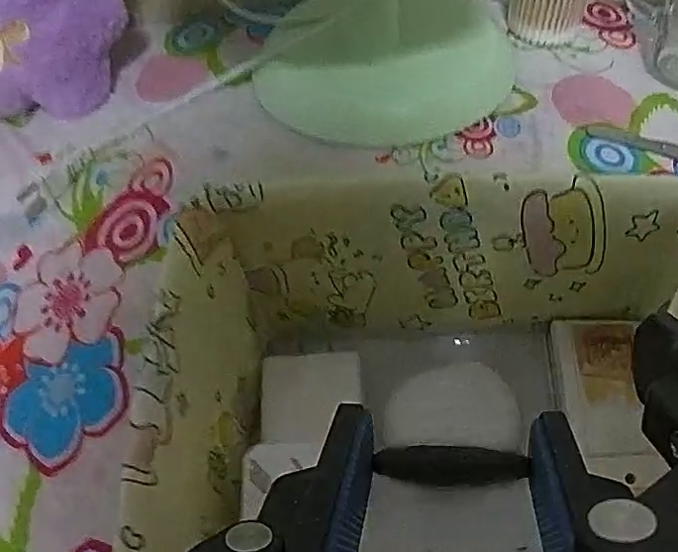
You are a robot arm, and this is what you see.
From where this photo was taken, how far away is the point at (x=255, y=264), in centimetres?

Roughly 22.4 cm.

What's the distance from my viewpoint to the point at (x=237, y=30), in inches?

The camera is 17.2 in from the point at (x=237, y=30).

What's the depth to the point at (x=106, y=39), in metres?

Approximately 0.377 m.

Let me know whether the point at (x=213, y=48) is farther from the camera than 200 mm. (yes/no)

Yes.

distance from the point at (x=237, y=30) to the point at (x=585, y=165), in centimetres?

roughly 27.9 cm

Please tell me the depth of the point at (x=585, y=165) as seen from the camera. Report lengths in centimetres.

The point at (x=585, y=165) sits about 32.5 cm away.

